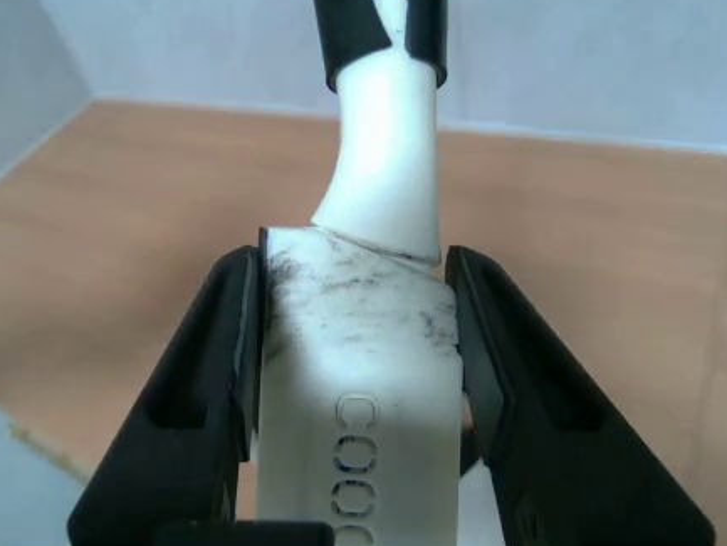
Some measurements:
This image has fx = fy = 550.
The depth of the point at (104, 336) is 65.7 cm.
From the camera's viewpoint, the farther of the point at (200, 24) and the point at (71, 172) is the point at (71, 172).
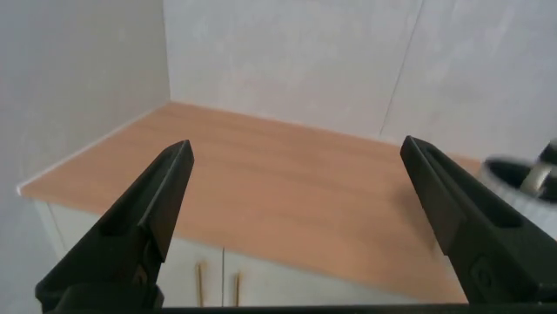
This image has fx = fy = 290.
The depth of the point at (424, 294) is 45.9 cm.
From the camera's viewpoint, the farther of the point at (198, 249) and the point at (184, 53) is the point at (184, 53).
